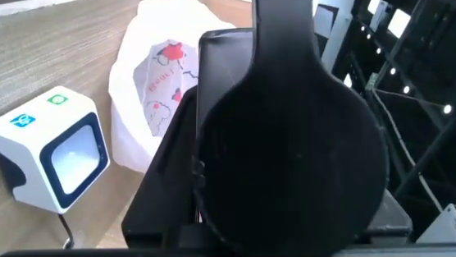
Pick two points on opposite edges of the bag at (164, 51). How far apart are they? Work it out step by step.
Physical size ≈ 28.0 cm
Endpoints: (111, 137), (196, 0)
Apparent size = √((196 - 111)² + (137 - 0)²) = 161 px
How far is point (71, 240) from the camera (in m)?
0.452
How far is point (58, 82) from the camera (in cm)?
33.9
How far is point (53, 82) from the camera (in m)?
0.332
